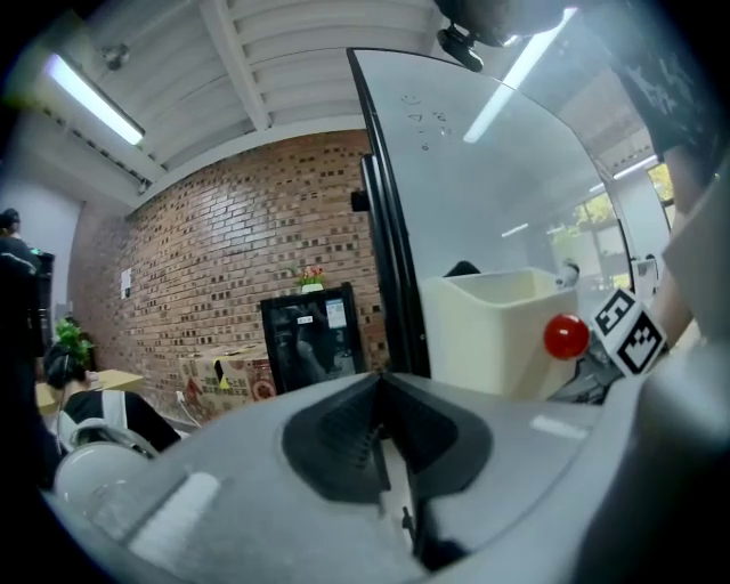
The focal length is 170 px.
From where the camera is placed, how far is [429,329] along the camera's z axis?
169mm

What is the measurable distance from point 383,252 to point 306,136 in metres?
1.670

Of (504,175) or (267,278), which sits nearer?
(504,175)

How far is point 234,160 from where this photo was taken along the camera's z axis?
3.453 feet

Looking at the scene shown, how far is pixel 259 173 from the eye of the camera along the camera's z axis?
1.059 metres

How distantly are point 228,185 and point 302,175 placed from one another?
25.95 inches

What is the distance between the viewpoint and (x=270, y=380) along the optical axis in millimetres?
592

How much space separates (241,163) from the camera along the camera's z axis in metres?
1.054

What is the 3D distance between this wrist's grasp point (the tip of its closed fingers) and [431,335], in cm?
7.8

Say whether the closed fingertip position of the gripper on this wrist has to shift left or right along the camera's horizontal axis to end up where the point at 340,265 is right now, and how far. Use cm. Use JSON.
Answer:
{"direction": "left", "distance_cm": 20.7}

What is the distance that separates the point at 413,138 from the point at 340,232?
3.031 feet

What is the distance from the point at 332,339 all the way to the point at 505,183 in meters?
0.674

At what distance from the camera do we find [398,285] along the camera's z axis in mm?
177

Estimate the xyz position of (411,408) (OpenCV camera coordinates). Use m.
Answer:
(0.020, 0.060, 0.076)

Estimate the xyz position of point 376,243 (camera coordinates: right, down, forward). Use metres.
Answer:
(0.005, -0.049, 0.178)

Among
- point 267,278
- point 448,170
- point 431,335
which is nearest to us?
point 431,335

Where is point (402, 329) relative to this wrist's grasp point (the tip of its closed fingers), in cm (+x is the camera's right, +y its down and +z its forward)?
(2.3, -1.3, 6.6)

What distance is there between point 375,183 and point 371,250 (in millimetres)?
919

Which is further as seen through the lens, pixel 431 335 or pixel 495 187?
pixel 495 187

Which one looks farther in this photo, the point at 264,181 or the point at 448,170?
the point at 264,181

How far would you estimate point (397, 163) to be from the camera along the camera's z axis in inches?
7.85

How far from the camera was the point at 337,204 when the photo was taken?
1091 millimetres

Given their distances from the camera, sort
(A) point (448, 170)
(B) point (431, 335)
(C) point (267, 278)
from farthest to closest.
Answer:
(C) point (267, 278) → (A) point (448, 170) → (B) point (431, 335)

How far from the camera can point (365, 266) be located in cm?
107.5

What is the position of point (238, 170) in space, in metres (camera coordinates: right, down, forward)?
(-1.107, -0.997, 1.049)

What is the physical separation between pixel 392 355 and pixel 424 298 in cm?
7.1

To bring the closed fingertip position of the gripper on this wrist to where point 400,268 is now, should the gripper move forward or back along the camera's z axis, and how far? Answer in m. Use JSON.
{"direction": "forward", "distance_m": 0.070}
